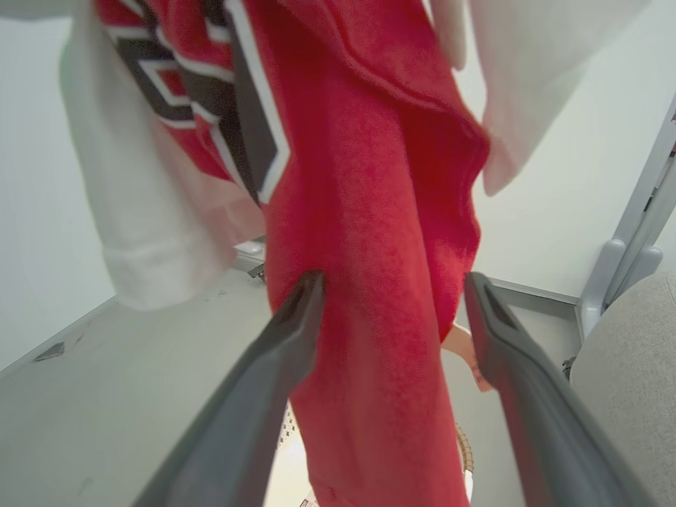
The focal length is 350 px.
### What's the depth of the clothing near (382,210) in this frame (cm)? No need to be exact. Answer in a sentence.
The clothing near (382,210) is at a depth of 11 centimeters.

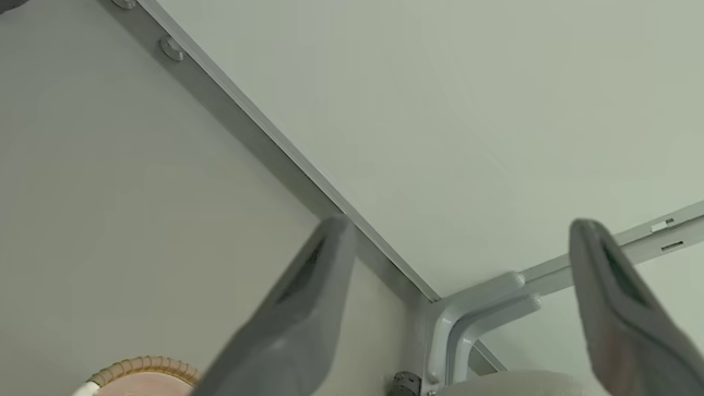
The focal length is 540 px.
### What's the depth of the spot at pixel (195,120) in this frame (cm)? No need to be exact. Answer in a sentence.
The spot at pixel (195,120) is at a depth of 78 centimeters.

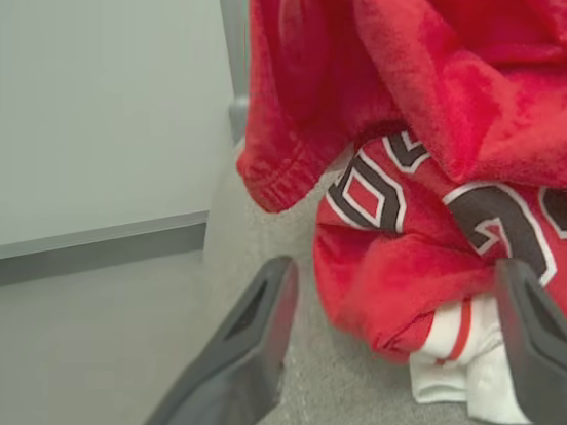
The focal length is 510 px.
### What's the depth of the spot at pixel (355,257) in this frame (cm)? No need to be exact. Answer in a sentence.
The spot at pixel (355,257) is at a depth of 19 centimeters.

